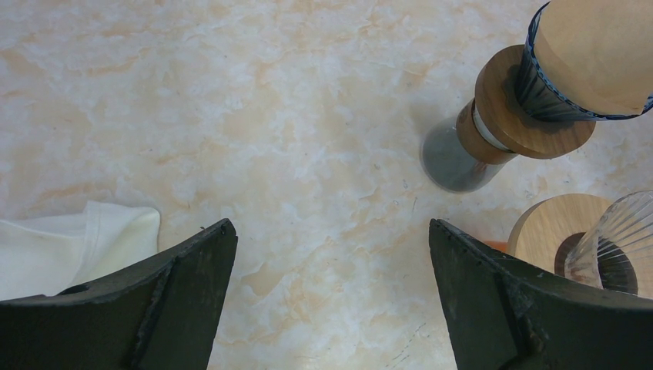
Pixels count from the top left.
Of the surface at x=227, y=314 and the surface at x=276, y=35, which is a longer way from the camera?
=> surface at x=276, y=35
does the surface at x=339, y=105 sit further than 900 mm away from the lens
=> No
Verify: the surface at x=568, y=23 has smaller depth from the camera than the surface at x=202, y=225.
=> Yes
Give the depth of the surface at x=459, y=145 relative to the camera. In millimeters, please. No need to be exact. Digits only.
=> 396
How long would a straight line from the surface at x=202, y=225 to the surface at x=339, y=105 be? In millimeters, please. No need to be exact. Digits only.
=> 208
